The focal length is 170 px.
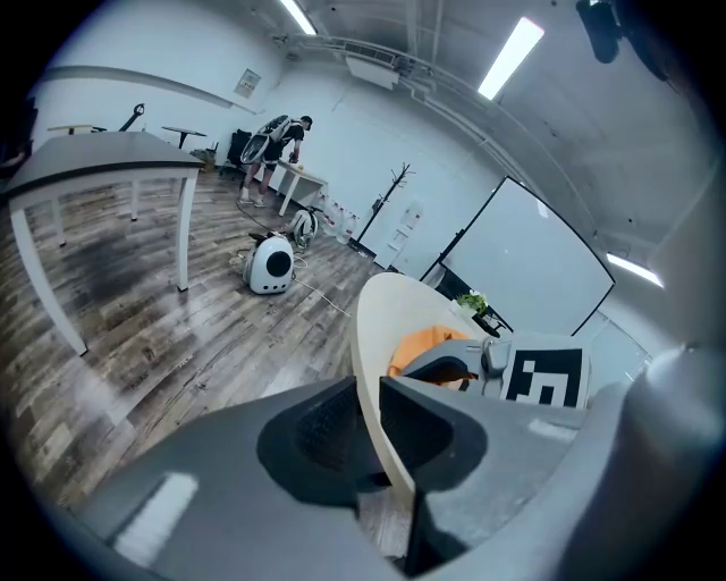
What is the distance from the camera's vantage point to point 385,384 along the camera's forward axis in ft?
0.308

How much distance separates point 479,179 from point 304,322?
11.240ft

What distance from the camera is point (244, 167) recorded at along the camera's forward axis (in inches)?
107.23

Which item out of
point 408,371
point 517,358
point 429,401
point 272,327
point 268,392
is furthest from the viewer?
point 272,327

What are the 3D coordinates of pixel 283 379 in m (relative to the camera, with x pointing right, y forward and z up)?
(-0.435, 0.800, -0.453)

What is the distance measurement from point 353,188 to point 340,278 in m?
1.893

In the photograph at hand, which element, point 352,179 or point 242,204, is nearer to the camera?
point 242,204

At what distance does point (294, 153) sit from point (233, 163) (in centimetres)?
212.0

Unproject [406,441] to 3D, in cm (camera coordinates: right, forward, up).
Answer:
(2.1, 6.9, -7.5)

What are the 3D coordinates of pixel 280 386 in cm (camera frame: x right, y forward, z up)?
(-43.5, 76.6, -47.5)

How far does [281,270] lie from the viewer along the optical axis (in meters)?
1.107

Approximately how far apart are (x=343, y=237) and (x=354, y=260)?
643mm

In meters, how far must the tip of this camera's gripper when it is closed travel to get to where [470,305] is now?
0.784

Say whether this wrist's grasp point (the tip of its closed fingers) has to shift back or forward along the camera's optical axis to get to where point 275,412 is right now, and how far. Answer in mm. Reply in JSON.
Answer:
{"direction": "back", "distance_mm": 52}

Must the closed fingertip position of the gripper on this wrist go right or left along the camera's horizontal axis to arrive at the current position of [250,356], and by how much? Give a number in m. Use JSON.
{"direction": "left", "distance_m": 0.619}

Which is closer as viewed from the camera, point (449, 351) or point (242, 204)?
point (449, 351)

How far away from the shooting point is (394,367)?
24.8 centimetres

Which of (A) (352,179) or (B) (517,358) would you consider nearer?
(B) (517,358)

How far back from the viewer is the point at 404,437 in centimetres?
7.1

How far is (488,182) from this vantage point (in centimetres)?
228.8

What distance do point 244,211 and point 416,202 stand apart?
2.644m

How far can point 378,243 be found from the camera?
3.074 metres

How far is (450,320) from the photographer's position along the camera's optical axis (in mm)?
623

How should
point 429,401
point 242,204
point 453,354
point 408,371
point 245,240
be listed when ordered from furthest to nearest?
point 242,204, point 245,240, point 408,371, point 453,354, point 429,401

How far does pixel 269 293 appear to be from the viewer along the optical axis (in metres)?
1.181

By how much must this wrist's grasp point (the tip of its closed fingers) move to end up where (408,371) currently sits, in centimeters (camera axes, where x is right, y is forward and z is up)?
(4.6, 9.2, -4.4)

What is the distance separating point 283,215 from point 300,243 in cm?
93.2
